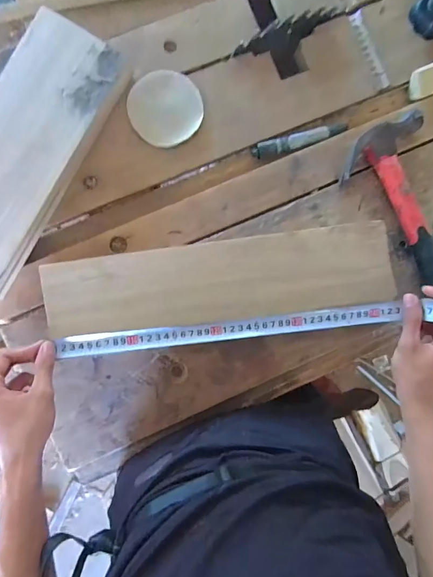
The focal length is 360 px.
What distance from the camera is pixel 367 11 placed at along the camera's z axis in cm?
51.5

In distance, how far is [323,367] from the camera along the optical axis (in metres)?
0.508

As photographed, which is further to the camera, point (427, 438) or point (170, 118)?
point (170, 118)

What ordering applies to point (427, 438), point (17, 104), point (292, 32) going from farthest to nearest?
1. point (292, 32)
2. point (17, 104)
3. point (427, 438)

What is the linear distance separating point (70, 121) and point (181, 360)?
32.0cm

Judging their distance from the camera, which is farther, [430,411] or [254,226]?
[254,226]

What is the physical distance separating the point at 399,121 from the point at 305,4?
20.6 centimetres

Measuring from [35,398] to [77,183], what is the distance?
26.9 centimetres

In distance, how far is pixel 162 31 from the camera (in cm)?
49.7

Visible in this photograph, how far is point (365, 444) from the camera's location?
0.774 m

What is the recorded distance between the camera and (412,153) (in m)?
0.513

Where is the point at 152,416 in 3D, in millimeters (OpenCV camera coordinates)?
(-83, 168, 462)

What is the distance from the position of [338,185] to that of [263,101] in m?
0.149

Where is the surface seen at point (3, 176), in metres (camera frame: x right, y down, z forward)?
(-0.249, -0.129, 0.435)

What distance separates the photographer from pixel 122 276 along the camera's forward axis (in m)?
0.434

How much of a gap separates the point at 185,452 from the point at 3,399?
200mm

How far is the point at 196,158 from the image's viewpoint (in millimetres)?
491

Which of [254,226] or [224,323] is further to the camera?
[254,226]

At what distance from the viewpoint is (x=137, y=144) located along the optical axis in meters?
0.481

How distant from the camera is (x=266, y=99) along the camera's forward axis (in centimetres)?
49.9

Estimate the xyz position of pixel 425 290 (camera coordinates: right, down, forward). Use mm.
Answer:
(249, 4, 433)

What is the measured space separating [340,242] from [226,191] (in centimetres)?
16.0

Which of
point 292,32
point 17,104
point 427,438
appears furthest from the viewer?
point 292,32
